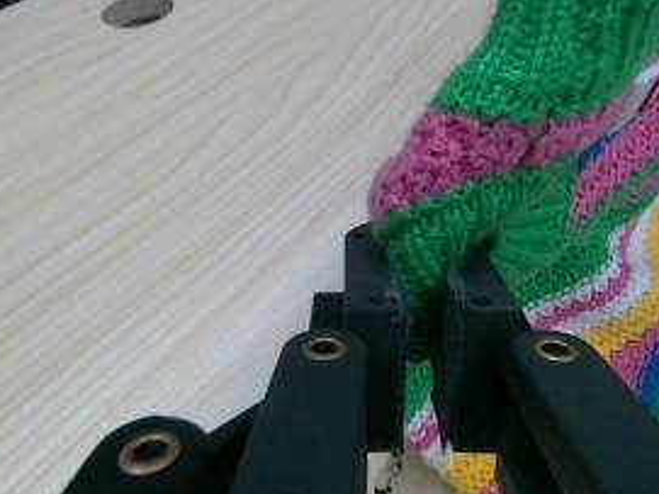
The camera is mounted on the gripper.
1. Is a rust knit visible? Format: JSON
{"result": false}
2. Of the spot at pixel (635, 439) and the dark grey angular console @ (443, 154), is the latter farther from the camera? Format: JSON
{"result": null}
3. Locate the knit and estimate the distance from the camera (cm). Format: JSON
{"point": [577, 49], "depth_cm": 8}
